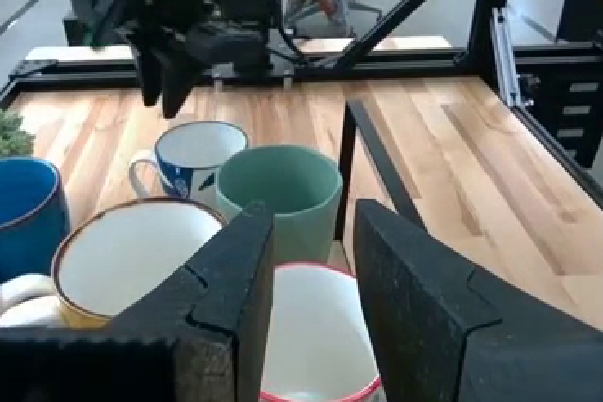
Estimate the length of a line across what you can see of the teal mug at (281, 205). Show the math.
Real size ≈ 7.9 cm
Endpoints: (219, 205), (339, 205)
Apparent size = 339 − 219 = 120 px
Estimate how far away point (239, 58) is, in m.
0.401
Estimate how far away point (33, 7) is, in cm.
404.7
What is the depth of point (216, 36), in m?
0.390
